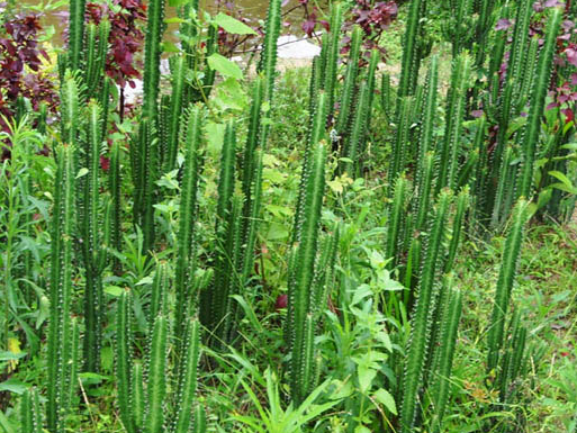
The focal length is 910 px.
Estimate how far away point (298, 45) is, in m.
6.852
